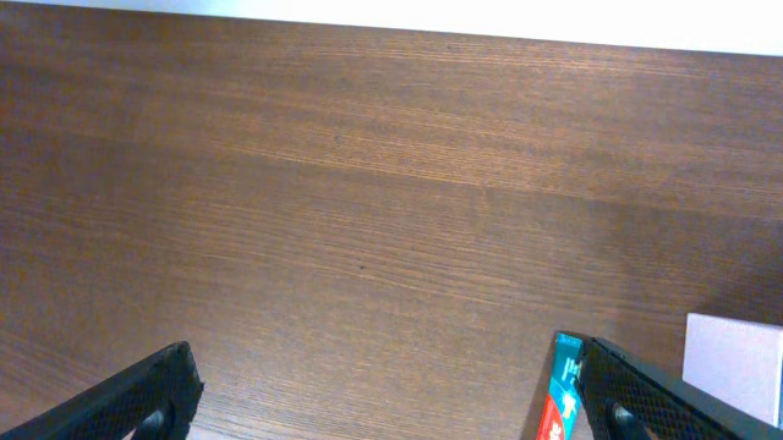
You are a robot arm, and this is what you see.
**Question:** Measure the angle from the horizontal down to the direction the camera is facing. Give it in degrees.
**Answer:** ~80°

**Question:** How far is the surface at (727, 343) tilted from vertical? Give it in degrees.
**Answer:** ~6°

